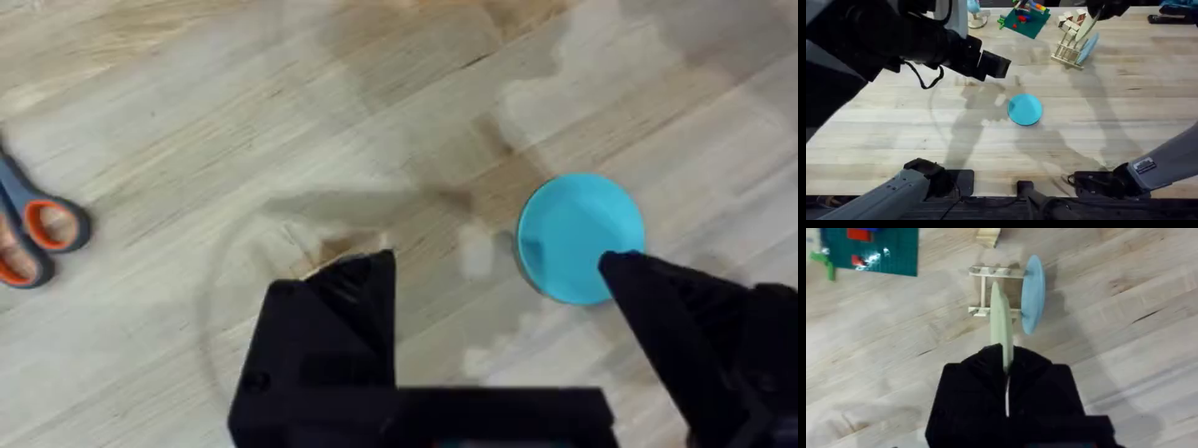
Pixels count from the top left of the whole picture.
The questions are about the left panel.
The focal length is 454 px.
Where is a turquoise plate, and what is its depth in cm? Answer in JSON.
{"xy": [576, 234], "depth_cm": 40.1}
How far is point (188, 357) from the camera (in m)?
0.372
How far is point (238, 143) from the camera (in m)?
0.383
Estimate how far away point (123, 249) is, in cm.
37.1
